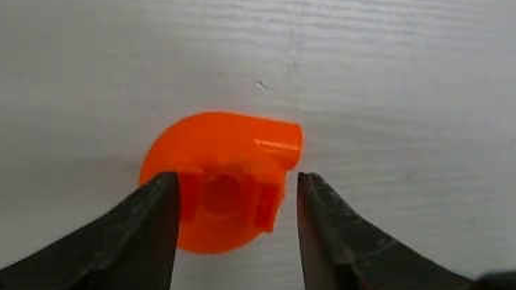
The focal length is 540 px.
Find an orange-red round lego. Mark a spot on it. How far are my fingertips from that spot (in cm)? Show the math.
Where the fingertips would meet: at (233, 183), depth ~ 14.9 cm
Orange-red round lego: at (230, 161), depth ~ 16.2 cm
Forward = object depth - fingertip depth = 16.2 - 14.9 = 1.3 cm
Right of the fingertips ~ -0.1 cm
Down from the fingertips ~ -0.5 cm
Straight-line distance = sqrt(forward**2 + right**2 + down**2) = sqrt(1.3**2 + (-0.1)**2 + (-0.5)**2) = 1.4 cm
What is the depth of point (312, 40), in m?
0.17
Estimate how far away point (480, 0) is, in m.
0.19
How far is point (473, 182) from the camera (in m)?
0.20
